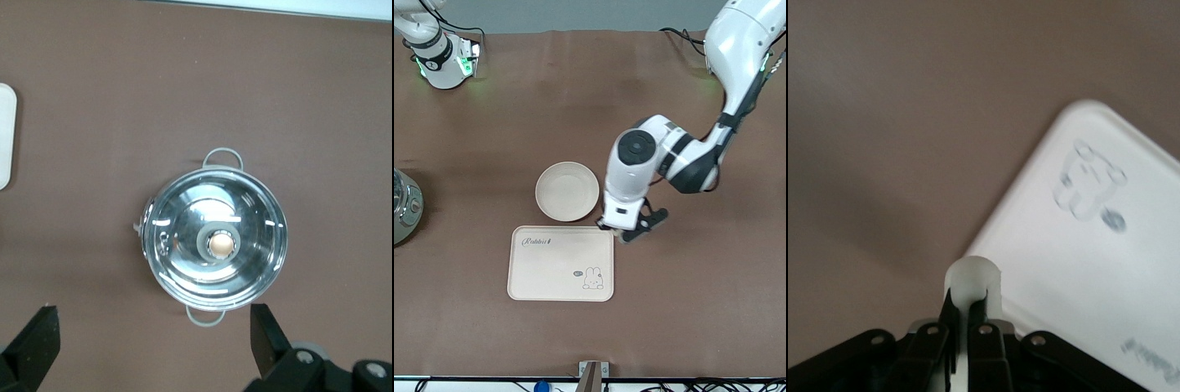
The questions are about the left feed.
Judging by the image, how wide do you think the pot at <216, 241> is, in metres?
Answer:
Best guess: 0.247 m.
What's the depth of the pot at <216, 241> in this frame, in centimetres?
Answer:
50.3 cm, roughly.
